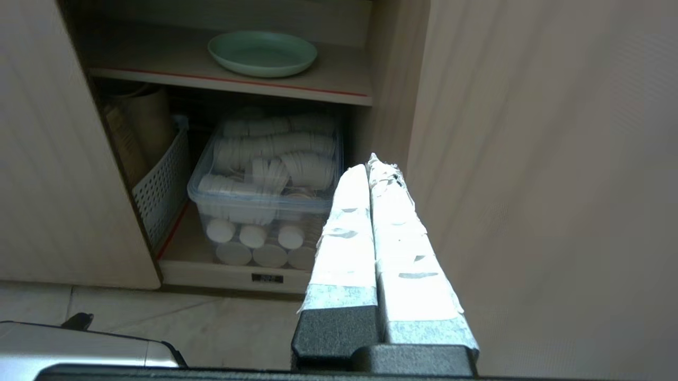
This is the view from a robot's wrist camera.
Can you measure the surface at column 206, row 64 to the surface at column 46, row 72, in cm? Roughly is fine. roughly 24 cm
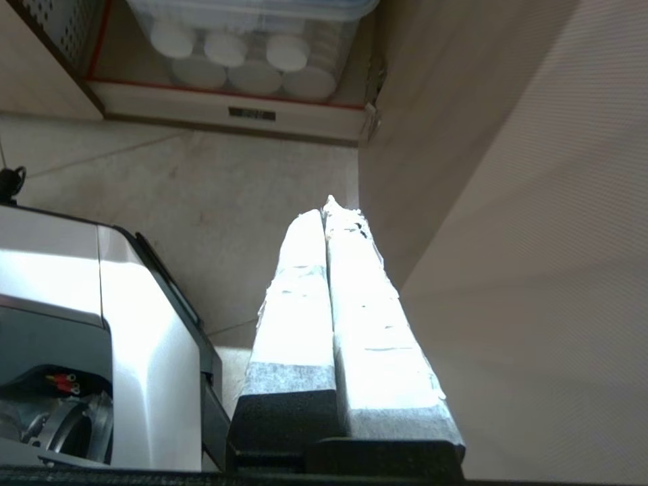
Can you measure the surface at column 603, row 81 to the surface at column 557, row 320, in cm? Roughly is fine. roughly 9 cm
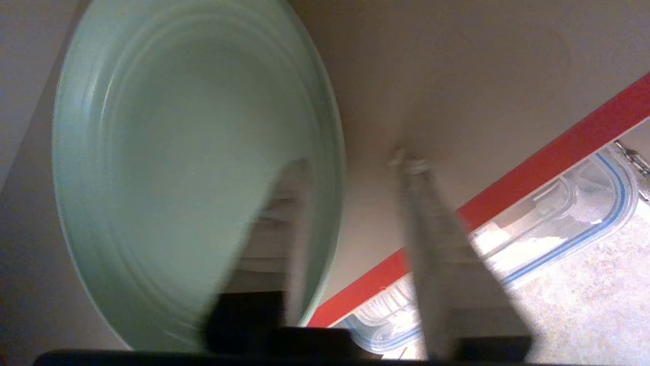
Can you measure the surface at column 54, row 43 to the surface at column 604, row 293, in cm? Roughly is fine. roughly 73 cm
